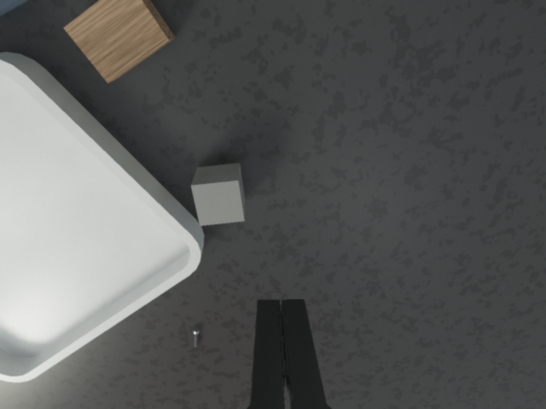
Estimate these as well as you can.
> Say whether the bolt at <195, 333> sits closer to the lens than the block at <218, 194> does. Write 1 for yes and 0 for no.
0
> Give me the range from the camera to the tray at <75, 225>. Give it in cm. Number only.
27.1
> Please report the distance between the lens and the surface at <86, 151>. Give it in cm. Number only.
24.5
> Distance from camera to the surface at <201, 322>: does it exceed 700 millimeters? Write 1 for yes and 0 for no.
0
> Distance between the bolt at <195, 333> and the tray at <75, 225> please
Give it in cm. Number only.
13.7
